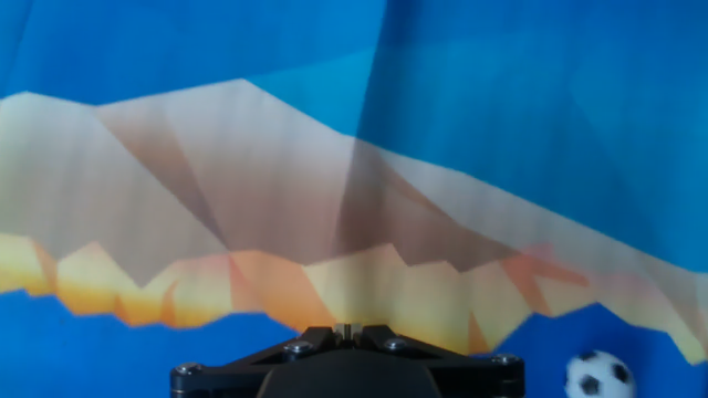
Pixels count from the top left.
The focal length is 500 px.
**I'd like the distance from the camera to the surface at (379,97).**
approx. 0.312 m

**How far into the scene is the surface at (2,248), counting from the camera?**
approx. 0.301 m

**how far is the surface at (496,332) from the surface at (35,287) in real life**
approx. 0.277 m

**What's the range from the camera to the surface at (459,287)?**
approx. 0.303 m

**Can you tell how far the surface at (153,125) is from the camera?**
approx. 0.309 m

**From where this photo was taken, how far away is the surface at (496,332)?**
approx. 0.301 m

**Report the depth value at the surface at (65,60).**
approx. 0.311 m

